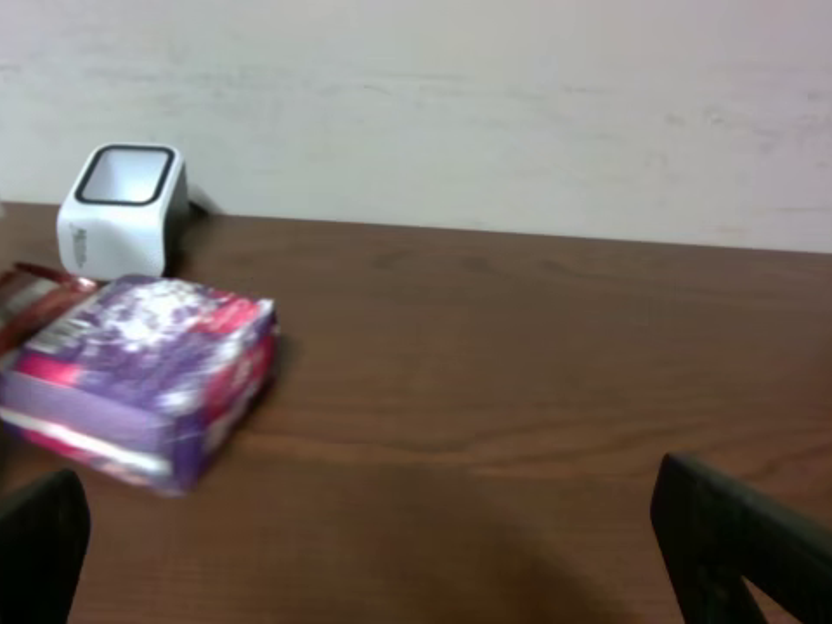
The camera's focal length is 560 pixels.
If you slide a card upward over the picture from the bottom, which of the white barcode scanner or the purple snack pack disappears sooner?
the purple snack pack
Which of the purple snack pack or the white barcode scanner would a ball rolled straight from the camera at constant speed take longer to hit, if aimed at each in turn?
the white barcode scanner
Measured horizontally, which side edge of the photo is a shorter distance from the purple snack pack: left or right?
left
